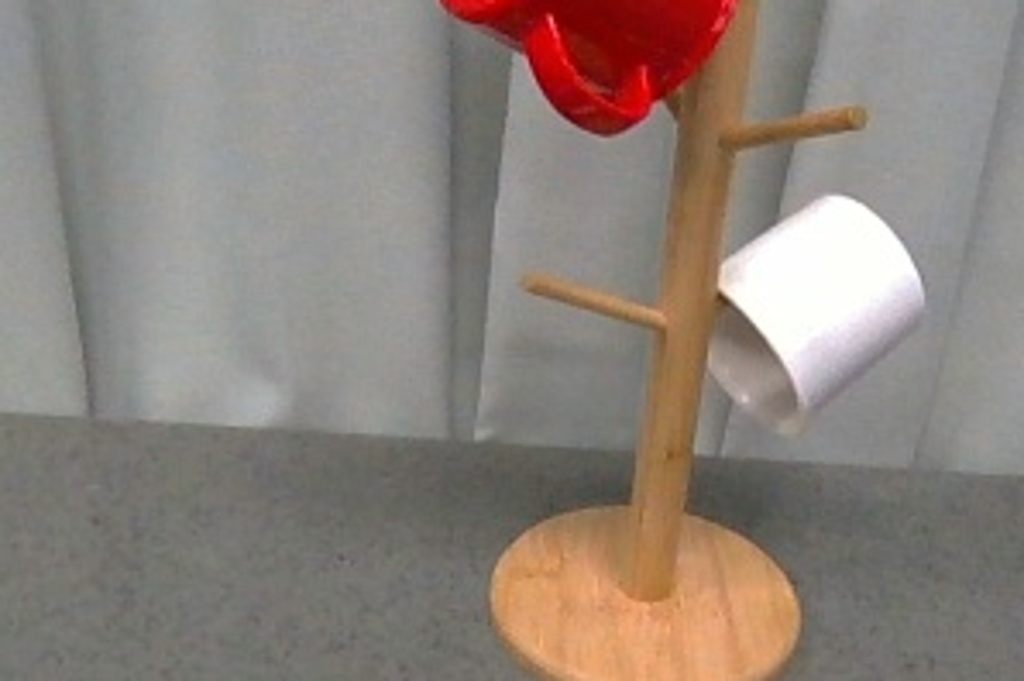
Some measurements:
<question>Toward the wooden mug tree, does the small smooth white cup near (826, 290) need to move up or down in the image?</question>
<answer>down</answer>
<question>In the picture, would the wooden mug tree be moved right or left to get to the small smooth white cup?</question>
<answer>right</answer>
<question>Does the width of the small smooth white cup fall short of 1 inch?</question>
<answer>no</answer>
